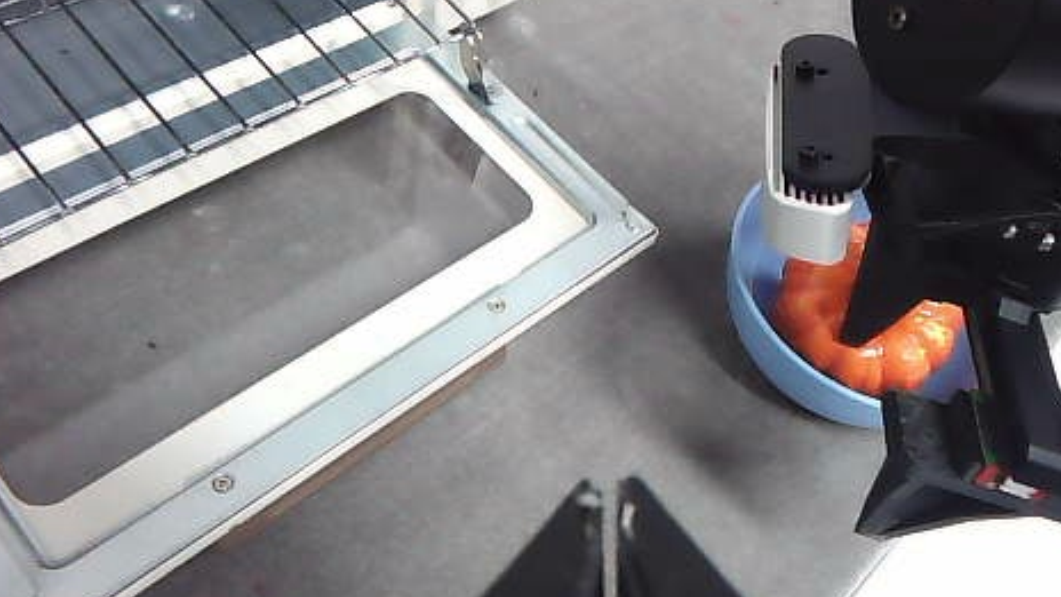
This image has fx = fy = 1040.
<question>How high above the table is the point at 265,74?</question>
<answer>37 mm</answer>
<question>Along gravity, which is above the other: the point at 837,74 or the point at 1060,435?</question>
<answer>the point at 837,74</answer>
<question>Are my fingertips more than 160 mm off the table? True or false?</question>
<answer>true</answer>
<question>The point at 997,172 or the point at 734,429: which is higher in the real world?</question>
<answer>the point at 997,172</answer>
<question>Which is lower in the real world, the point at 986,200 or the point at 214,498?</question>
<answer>the point at 214,498</answer>
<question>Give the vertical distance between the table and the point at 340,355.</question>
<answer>42 mm</answer>
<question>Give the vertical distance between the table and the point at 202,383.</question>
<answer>0 mm</answer>
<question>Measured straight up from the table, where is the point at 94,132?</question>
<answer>44 mm</answer>
